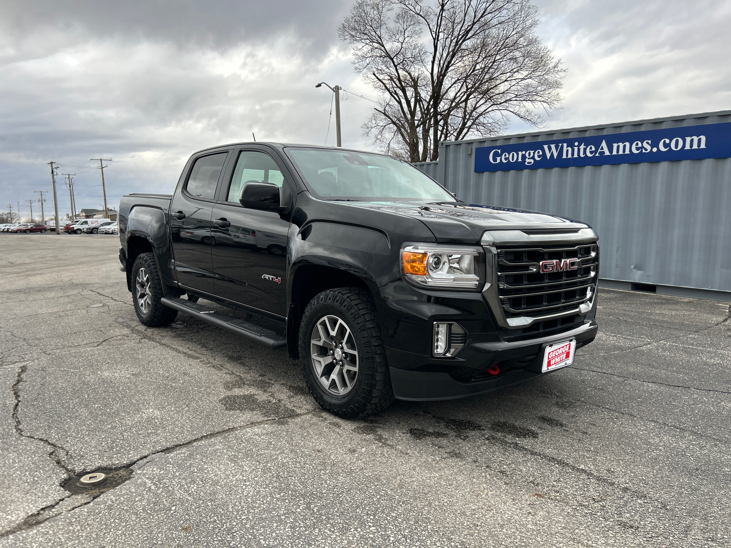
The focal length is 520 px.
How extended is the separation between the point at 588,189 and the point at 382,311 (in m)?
8.28

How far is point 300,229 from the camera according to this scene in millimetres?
3678

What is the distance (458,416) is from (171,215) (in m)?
3.51

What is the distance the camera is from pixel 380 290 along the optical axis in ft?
9.93

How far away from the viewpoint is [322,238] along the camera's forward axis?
136 inches

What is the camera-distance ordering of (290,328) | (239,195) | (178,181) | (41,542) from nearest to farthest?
(41,542) < (290,328) < (239,195) < (178,181)

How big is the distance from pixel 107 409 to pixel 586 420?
3.19 meters

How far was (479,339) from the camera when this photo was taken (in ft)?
9.48

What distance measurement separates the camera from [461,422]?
338 centimetres

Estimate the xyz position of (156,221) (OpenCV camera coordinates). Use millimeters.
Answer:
(-2216, -556, 5555)

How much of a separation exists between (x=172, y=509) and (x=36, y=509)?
61 cm

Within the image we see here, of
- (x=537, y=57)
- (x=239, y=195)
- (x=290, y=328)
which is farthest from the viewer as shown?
(x=537, y=57)

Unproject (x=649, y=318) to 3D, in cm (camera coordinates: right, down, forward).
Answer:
(383, 59, 705)

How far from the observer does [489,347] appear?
288 cm

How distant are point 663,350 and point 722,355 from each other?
530 millimetres

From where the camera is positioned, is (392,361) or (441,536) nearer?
(441,536)

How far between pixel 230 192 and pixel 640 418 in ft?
11.9

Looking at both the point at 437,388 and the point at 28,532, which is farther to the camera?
the point at 437,388

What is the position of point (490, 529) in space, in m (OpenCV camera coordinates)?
(0.54, 1.10, 2.24)

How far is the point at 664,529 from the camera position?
2.25 metres

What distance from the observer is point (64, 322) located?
20.6 feet

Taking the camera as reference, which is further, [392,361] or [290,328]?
[290,328]

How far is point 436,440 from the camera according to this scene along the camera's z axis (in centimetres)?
311
